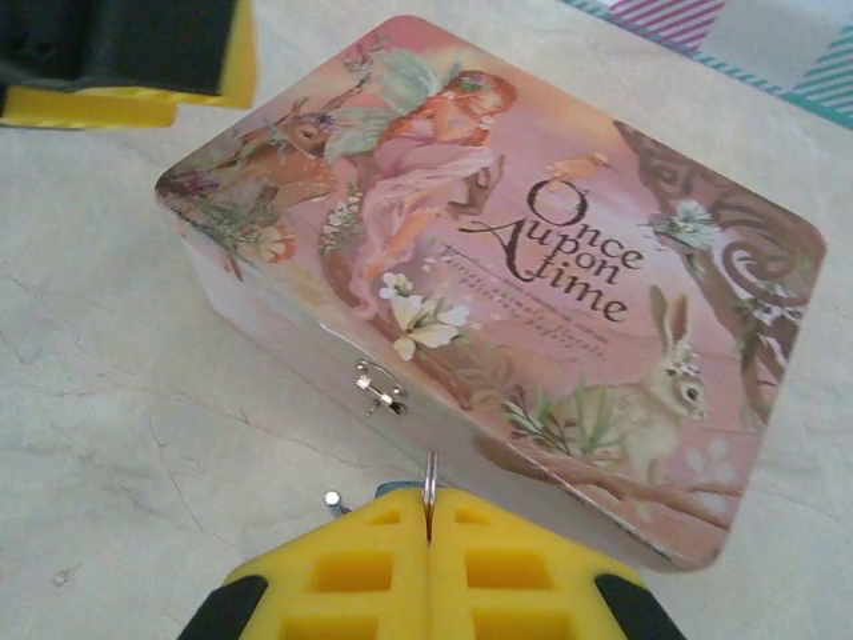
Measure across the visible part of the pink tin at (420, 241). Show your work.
Physical size ≈ 24.2 cm
Edge pixels: (217, 137), (768, 420)
Size in pixels = √((768 - 217)² + (420 - 137)²) = 619 px
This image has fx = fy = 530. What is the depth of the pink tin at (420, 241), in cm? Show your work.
Distance from the camera = focal length · physical size / size in pixels = 530 · 24.2 / 619 = 20.7 cm
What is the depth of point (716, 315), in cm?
20.6
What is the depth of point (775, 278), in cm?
21.9
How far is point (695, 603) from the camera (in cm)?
23.4
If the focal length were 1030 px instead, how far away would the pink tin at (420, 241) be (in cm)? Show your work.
Distance from the camera = focal length · physical size / size in pixels = 1030 · 24.2 / 619 = 40.3 cm
